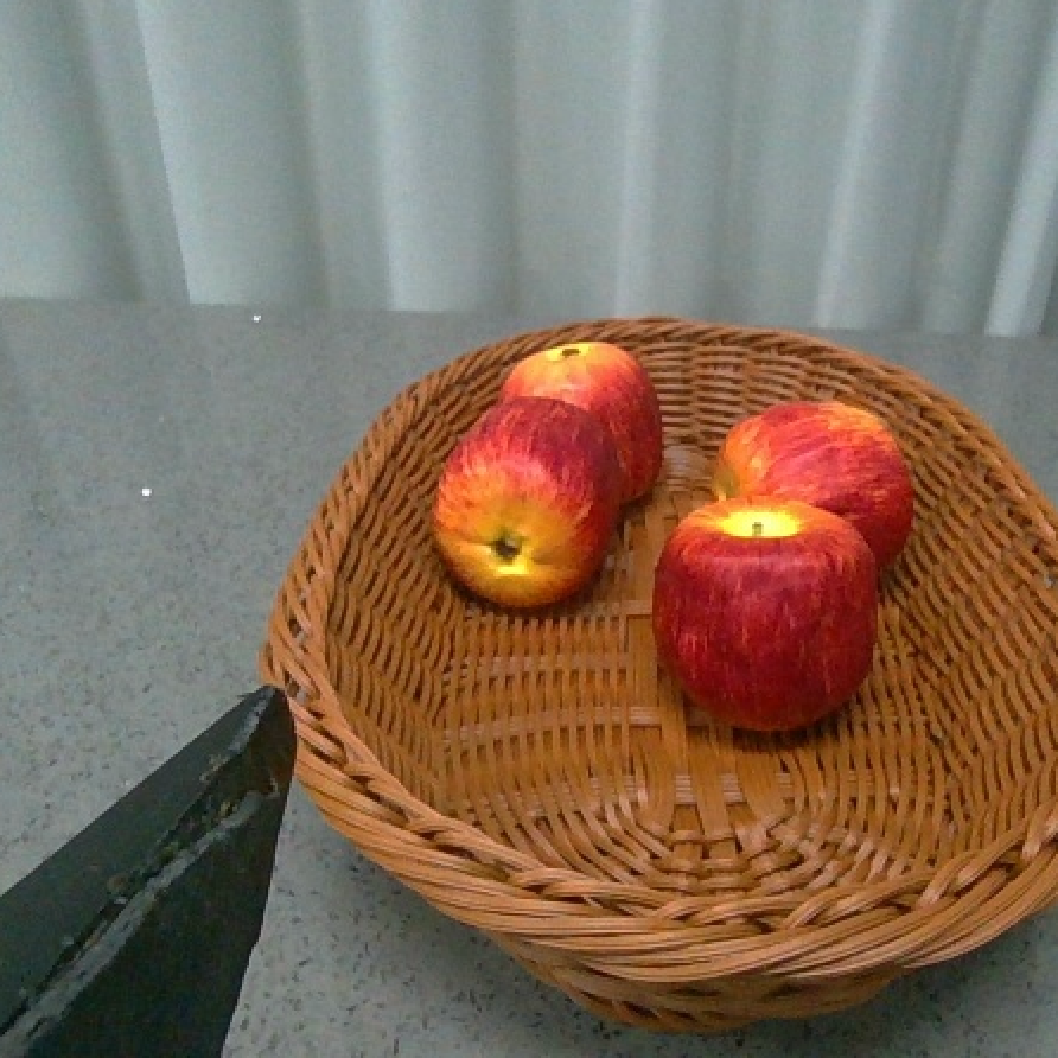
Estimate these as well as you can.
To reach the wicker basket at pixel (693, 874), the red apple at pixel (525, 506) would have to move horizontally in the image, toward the right.
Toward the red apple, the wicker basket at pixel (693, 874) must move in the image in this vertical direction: up.
